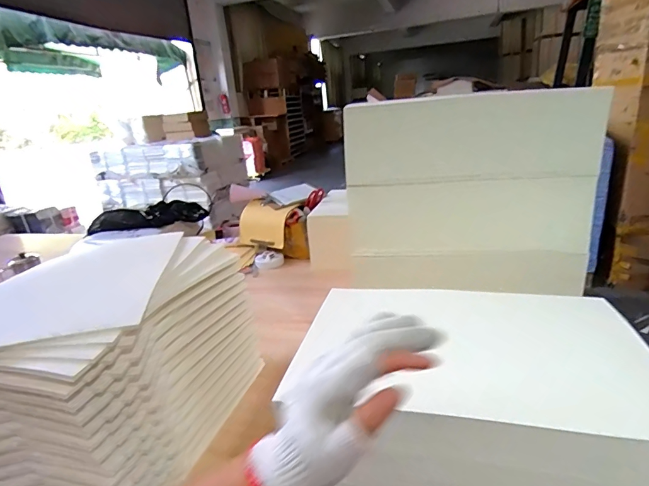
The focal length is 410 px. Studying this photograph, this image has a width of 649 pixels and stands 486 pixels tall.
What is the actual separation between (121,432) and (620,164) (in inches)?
100.00

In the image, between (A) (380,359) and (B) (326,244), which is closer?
(A) (380,359)

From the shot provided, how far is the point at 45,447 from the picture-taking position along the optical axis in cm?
48.2

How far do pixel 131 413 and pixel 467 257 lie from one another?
53.9 centimetres

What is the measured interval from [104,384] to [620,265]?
8.627 ft

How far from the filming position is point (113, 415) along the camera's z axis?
462mm

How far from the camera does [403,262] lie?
0.705 m

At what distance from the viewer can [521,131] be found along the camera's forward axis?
0.588 m

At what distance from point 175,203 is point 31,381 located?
119.3 centimetres

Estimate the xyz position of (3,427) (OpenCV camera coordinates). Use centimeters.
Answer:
(-37.9, 21.9, 48.2)

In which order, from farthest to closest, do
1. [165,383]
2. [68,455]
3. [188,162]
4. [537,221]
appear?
[188,162], [537,221], [165,383], [68,455]

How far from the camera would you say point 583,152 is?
0.576 meters

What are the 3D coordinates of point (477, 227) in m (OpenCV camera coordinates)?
(0.250, -0.025, 0.664)

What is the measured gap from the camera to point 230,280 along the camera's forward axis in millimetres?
710

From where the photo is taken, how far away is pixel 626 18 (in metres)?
2.141

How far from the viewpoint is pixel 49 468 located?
0.494 m

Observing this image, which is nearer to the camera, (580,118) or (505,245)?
(580,118)

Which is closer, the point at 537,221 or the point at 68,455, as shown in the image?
the point at 68,455

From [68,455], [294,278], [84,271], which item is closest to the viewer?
[68,455]

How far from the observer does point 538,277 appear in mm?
661

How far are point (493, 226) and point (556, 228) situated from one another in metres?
0.089

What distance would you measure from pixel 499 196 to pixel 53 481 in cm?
72.0

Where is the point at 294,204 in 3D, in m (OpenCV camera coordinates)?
(-0.097, -0.123, 1.320)
